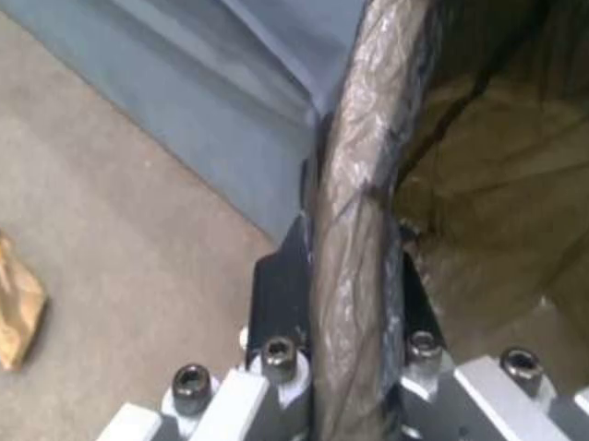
Q: How far from the camera would you say point <266, 153> is? (Unit: cm)
A: 55.7
Q: What's farther from the viewpoint: point <59, 375> or point <108, 77>?
A: point <108, 77>
Q: Is point <294, 61> set back farther from the camera than point <19, 260>?
A: No
Q: what depth is point <93, 328> at
(Unit: cm)
A: 53.8
Q: Estimate the camera's range to point <244, 6>. (Unit: cm)
A: 44.3
Q: Measure point <108, 77> to point <59, 375>, straight line. (Unit: cm)
A: 38.3
